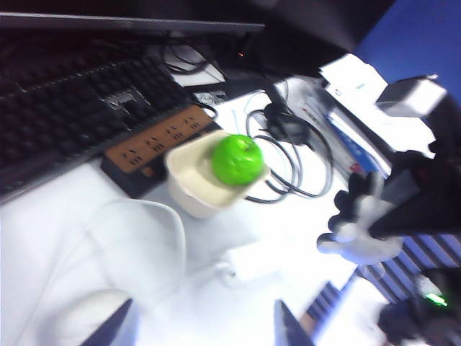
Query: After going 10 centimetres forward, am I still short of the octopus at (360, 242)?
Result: yes
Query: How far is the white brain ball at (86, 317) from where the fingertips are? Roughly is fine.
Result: roughly 25 centimetres
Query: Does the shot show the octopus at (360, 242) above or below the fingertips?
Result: above
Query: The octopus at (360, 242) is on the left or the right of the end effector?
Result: right
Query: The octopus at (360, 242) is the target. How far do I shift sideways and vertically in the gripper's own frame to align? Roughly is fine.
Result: 12 centimetres right / 11 centimetres down
